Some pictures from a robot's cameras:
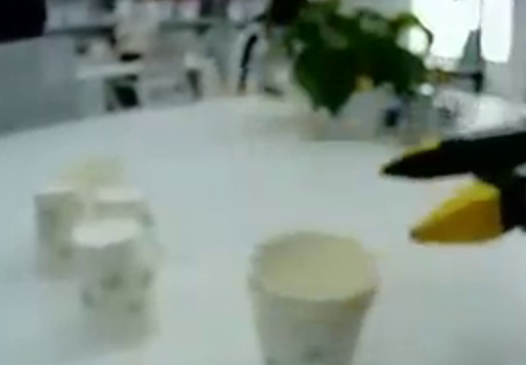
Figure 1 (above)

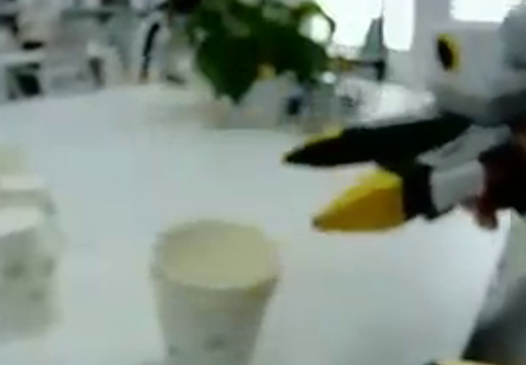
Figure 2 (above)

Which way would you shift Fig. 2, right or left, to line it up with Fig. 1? Right
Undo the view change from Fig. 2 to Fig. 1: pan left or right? Right
